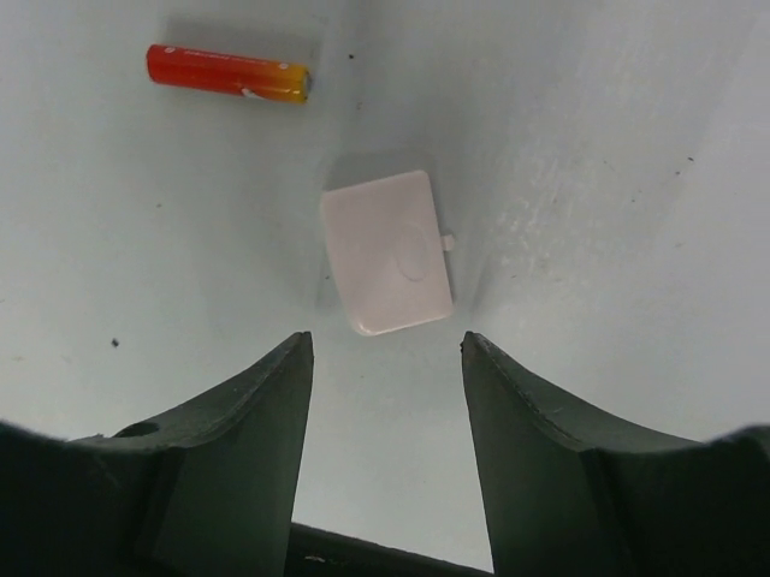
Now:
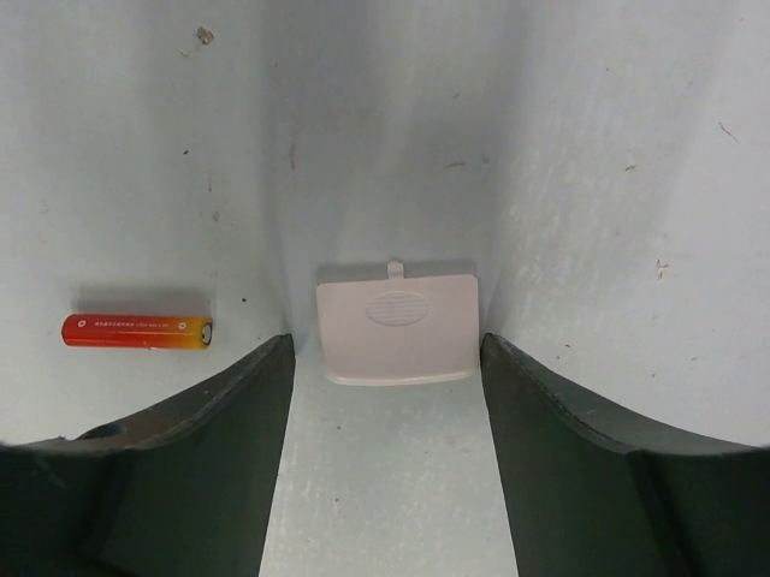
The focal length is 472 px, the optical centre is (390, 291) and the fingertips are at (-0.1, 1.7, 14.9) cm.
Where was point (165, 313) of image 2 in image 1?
[264, 53]
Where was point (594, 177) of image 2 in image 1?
out of view
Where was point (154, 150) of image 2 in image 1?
out of view
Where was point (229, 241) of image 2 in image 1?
out of view
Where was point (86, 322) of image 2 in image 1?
[174, 50]
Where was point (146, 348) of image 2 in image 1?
[239, 93]
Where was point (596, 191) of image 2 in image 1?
out of view
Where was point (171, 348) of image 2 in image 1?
[266, 96]
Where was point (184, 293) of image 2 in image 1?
[288, 34]
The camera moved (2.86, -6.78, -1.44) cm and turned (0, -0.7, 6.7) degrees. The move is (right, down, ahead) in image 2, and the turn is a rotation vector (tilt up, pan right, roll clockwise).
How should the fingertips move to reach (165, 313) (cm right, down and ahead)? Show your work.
Match in image 1: (264, 53)
Lens distortion: small
Without the rotation = (264, 53) rotated by (0, 0.7, -6.7) degrees = (243, 70)
Disparity in y = 70 − 313 = -243 px
Pixels from centre = 70 − 291 = -221 px
Depth = (focal length × move down − pixels from centre × move ahead) / disparity = (472 × (-6.78) − (-221) × (-1.44)) / (-243) = (-3200.16 − 318.24) / (-243) = -3518.4 / (-243) = 14.5 cm
Right of the camera = (x − centre x) × depth / focal length = (165 − 390) × 14.5 / 472 = -6.9 cm
Down from the camera = (y − centre y) × depth / focal length = (313 − 291) × 14.5 / 472 = 0.7 cm
Offset = (right, down, depth) − fingertips = (-6.9, 0.7, 14.5) − (-0.1, 1.7, 14.9) = (-6.8, -1.0, -0.4) cm
Is that point where the fingertips would close? no
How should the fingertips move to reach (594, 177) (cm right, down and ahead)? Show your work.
Match in image 1: out of view, so can't triangulate
Depth ≈ 13.1 cm
Right of the camera = (x − centre x) × depth / focal length = (594 − 390) × 13.1 / 472 = 5.7 cm
Down from the camera = (y − centre y) × depth / focal length = (177 − 291) × 13.1 / 472 = -3.2 cm
Offset = (right, down, depth) − fingertips = (5.7, -3.2, 13.1) − (-0.1, 1.7, 14.9) = (5.8, -4.9, -1.8) cm
Is that point where the fingertips would close? no
